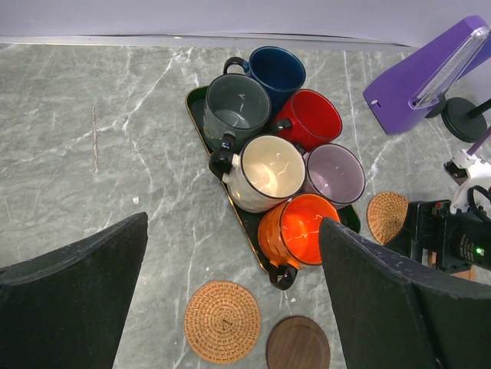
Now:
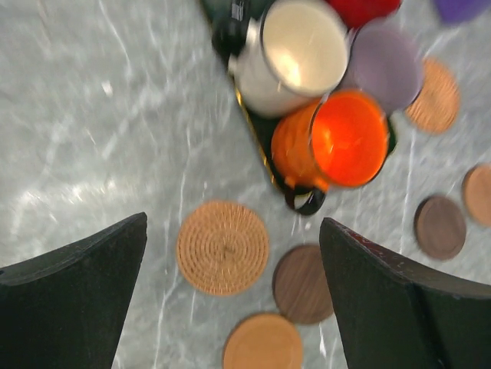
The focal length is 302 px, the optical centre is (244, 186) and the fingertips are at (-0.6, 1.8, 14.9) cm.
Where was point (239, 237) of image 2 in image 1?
[236, 311]
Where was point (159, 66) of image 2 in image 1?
[173, 182]
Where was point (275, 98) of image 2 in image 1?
[256, 200]
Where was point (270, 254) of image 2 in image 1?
[262, 326]
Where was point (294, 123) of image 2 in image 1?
[271, 218]
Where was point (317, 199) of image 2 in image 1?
[292, 274]
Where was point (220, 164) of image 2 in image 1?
[219, 251]
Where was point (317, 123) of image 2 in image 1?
[286, 217]
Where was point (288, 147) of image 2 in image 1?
[268, 236]
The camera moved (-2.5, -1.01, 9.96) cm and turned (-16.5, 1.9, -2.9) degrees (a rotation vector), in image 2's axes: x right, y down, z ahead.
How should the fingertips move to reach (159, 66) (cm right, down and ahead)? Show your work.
Match in image 1: (173, 182)
Lens distortion: small
Corrected for the turn = (173, 182) rotated by (16.5, -1.9, 2.9) degrees = (161, 88)
Shift in y = 88 − 66 = 22 px
Pixels from centre = 88 − 186 = -98 px
Depth = (focal length × move down − pixels from centre × move ahead) ÷ shift = (302 × (-1.01) − (-98) × 9.96) ÷ 22 = (-305.02 − (-976.08)) ÷ 22 = 671.06 ÷ 22 = 30.5 cm
Right of the camera = (x − centre x) × depth ÷ focal length = (159 − 244) × 30.5 ÷ 302 = -8.6 cm
Down from the camera = (y − centre y) × depth ÷ focal length = (66 − 186) × 30.5 ÷ 302 = -12.1 cm
Offset = (right, down, depth) − fingertips = (-8.6, -12.1, 30.5) − (-0.6, 1.8, 14.9) = (-8.0, -13.9, 15.6) cm
Between the fingers? no
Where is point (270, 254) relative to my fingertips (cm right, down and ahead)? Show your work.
Match in image 1: (262, 326)
Lens distortion: small
Corrected for the turn = (262, 326) rotated by (16.5, -1.9, 2.9) degrees = (246, 231)
Shift in x = 246 − 270 = -24 px
Pixels from centre = 246 − 244 = 2 px
Depth = (focal length × move right − pixels from centre × move ahead) ÷ shift = (302 × (-2.5) − 2 × 9.96) ÷ (-24) = (-755 − 19.92) ÷ (-24) = -774.92 ÷ (-24) = 32.3 cm
Right of the camera = (x − centre x) × depth ÷ focal length = (270 − 244) × 32.3 ÷ 302 = 2.8 cm
Down from the camera = (y − centre y) × depth ÷ focal length = (254 − 186) × 32.3 ÷ 302 = 7.3 cm
Offset = (right, down, depth) − fingertips = (2.8, 7.3, 32.3) − (-0.6, 1.8, 14.9) = (3.4, 5.5, 17.4) cm
Between the fingers? no
